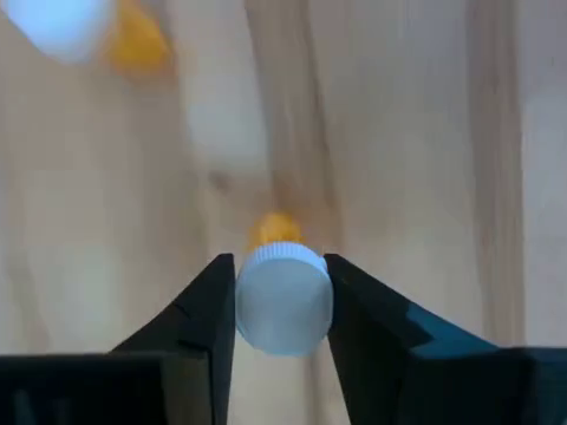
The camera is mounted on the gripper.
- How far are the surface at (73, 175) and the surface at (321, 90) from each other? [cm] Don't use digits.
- Eleven centimetres.
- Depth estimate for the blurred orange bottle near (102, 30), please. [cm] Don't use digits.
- Ten centimetres.
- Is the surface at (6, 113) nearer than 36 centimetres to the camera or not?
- Yes.
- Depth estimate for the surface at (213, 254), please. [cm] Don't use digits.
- Sixteen centimetres.
